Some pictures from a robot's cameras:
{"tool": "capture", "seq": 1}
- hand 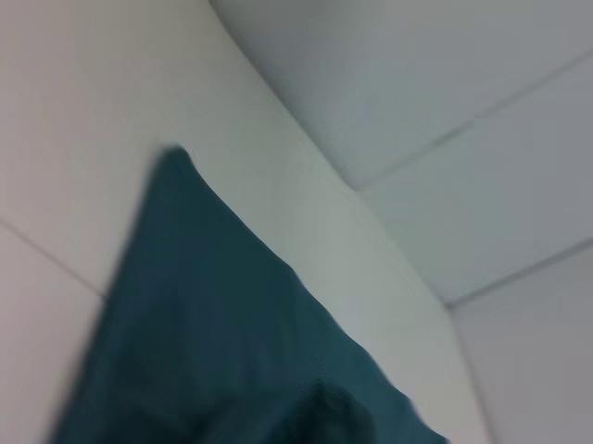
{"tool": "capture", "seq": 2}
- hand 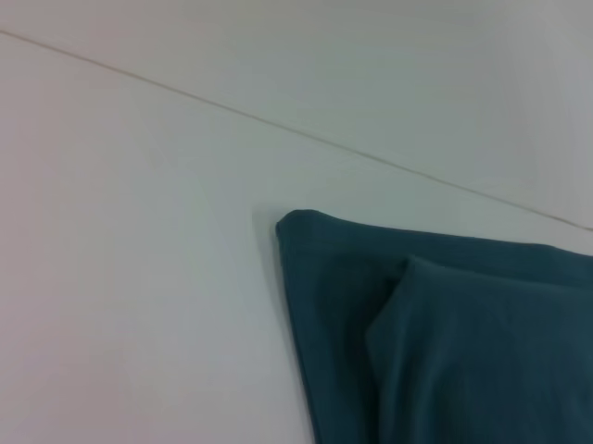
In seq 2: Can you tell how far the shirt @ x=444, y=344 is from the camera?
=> about 25.6 cm
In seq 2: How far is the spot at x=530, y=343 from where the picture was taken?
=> about 27.8 cm
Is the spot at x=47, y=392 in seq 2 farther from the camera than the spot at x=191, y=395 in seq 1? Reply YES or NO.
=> NO
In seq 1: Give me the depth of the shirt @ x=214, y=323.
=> about 39.9 cm
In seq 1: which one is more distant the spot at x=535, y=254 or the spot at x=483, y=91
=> the spot at x=535, y=254
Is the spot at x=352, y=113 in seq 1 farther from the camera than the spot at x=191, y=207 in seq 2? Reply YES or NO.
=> YES
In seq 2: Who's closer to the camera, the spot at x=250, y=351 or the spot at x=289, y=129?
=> the spot at x=250, y=351
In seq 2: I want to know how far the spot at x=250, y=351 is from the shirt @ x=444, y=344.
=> about 9.3 cm
